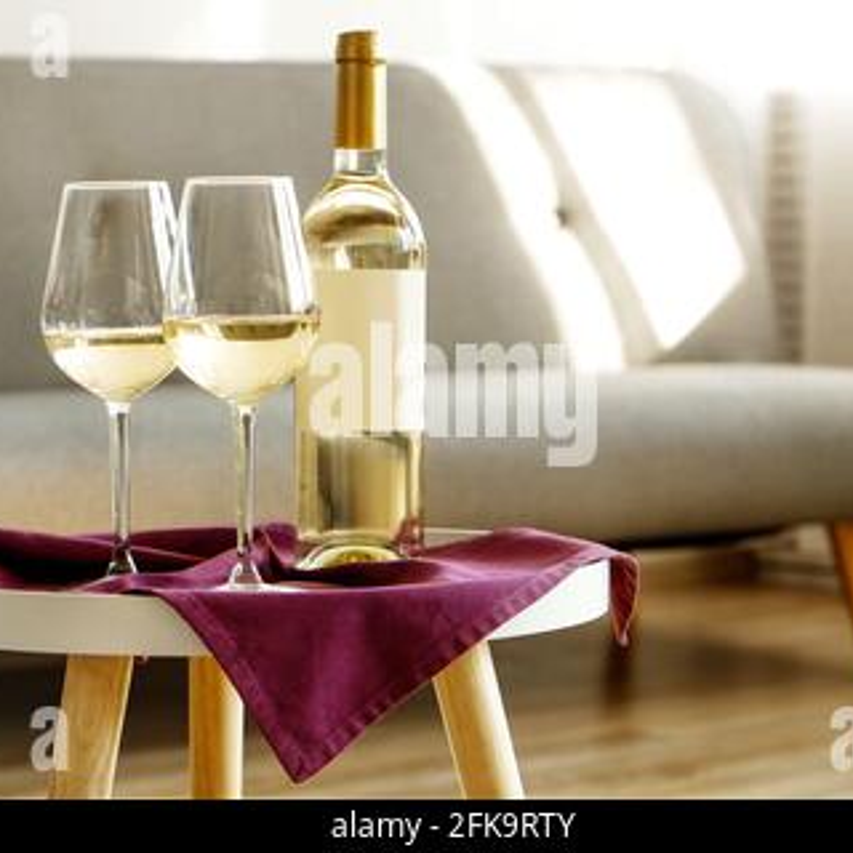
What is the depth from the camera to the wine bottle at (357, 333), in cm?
227.3
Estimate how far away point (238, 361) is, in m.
2.170
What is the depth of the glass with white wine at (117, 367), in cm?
224.0
